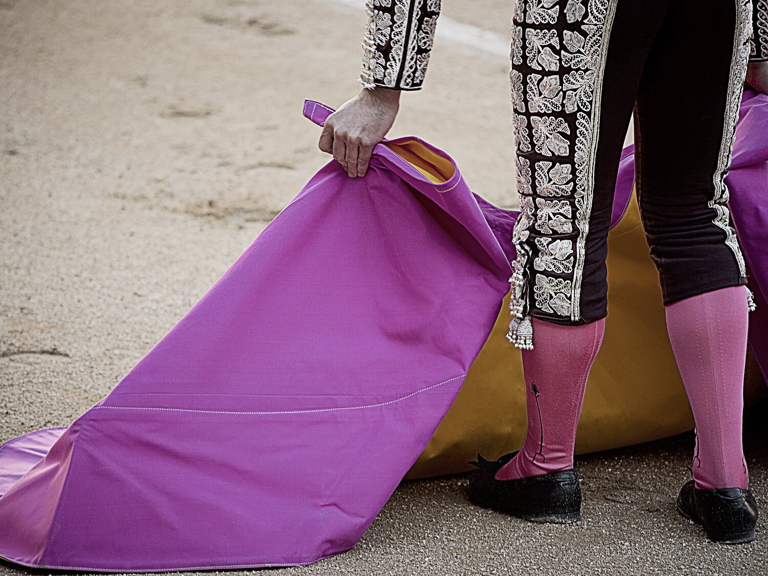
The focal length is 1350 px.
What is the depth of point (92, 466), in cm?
200.0
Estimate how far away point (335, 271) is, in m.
2.137
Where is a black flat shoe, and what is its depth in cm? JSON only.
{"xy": [527, 493], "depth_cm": 214.5}
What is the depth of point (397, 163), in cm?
211.3
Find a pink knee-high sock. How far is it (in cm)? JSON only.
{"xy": [713, 379], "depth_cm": 203.9}
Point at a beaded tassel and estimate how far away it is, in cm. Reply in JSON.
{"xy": [517, 308], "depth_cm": 205.0}
